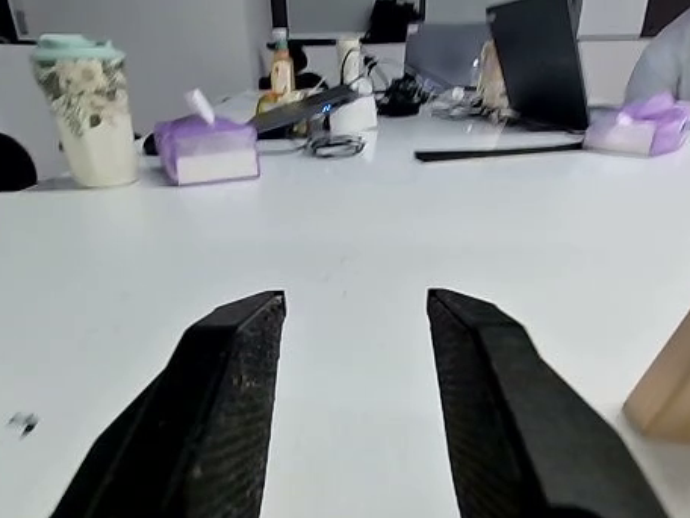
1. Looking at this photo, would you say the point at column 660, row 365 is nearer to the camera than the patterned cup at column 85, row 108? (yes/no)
yes
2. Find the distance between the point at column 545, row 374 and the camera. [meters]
roughly 0.064 m
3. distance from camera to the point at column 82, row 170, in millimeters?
roughly 504 mm
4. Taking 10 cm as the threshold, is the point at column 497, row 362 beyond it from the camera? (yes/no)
no
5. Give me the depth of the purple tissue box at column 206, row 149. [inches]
roughly 20.7 in
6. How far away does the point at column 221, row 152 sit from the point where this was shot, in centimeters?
roughly 53.1 cm
